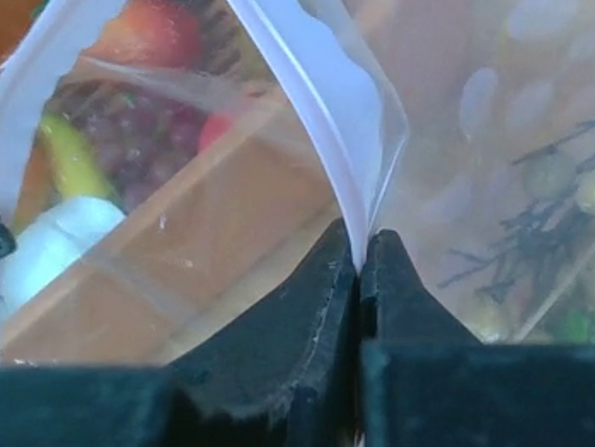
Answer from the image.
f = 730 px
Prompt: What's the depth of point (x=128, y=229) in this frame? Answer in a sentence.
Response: The depth of point (x=128, y=229) is 28.8 centimetres.

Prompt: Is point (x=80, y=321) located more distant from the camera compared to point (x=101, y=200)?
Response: no

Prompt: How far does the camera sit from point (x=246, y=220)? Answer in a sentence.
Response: The distance from the camera to point (x=246, y=220) comes out to 28.8 centimetres.

